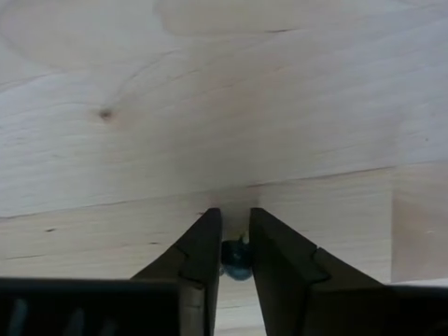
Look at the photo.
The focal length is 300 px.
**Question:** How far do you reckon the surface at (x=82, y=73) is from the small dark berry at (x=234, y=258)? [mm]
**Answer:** approx. 77 millimetres

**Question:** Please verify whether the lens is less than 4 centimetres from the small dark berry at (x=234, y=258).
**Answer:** nope

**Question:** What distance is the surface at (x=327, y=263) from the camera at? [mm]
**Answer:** approx. 67 millimetres

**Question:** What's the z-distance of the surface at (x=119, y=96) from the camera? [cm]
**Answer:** approx. 9.3 centimetres

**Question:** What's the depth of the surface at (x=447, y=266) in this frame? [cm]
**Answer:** approx. 11.1 centimetres

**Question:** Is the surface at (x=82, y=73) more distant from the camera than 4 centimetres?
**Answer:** yep

